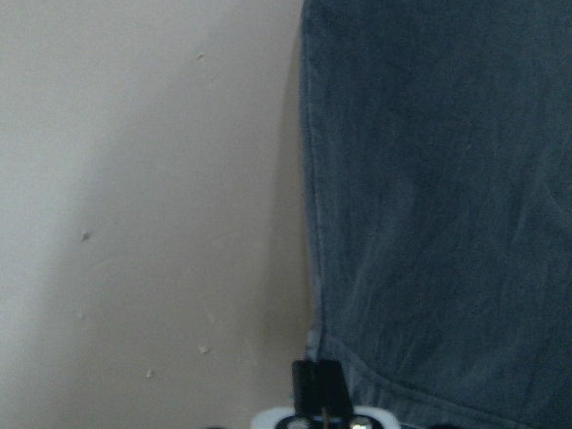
Now find how far the surface at (475, 197) is from the surface at (378, 368). Use inches. Roughly is fine. Use a full sentence. Answer: From the surface at (378, 368) to the surface at (475, 197) it is 4 inches.
What's the distance to the surface at (254, 396) from the camera position, in inches? Roughly is fine. Use a full sentence. Answer: The camera is separated from the surface at (254, 396) by 8 inches.
How far does the surface at (532, 170) lie from the point of view of this shot, in inches? Roughly is fine. Use a full sentence. Answer: From the lens, the surface at (532, 170) is about 10 inches away.
How far from the surface at (518, 166) is the surface at (486, 132), in inches? Roughly is fine. Use a full sentence. Answer: The actual distance between the surface at (486, 132) and the surface at (518, 166) is close to 1 inch.
please estimate depth for the surface at (378, 368)
Use inches. Roughly is fine. Use a full sentence. Answer: The range from the camera to the surface at (378, 368) is 8 inches.
